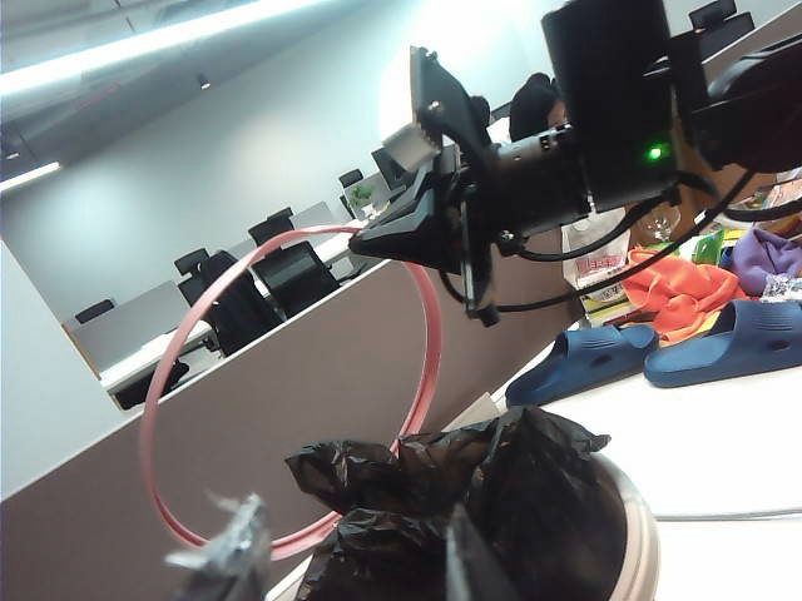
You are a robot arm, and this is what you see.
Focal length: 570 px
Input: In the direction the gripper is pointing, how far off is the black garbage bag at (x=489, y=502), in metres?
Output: 0.144 m.
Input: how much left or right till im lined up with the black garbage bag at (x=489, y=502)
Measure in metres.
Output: Right: 0.048 m.
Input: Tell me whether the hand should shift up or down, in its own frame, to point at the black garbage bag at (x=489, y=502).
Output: Down.
